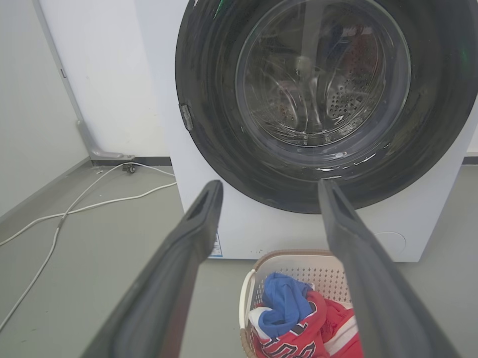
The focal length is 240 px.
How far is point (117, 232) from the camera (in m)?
0.827
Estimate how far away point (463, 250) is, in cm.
70.9
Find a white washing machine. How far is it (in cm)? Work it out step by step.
Location: (317, 90)
Opposite edges: (166, 130), (473, 130)
Size in pixels = 473 − 166 = 307 px
Real size ≈ 59.4 cm
Distance = focal length × real size ÷ size in pixels = 240 × 59.4 ÷ 307 = 46.4 cm
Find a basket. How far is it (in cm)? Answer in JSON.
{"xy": [310, 265], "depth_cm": 55.3}
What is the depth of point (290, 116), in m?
0.500
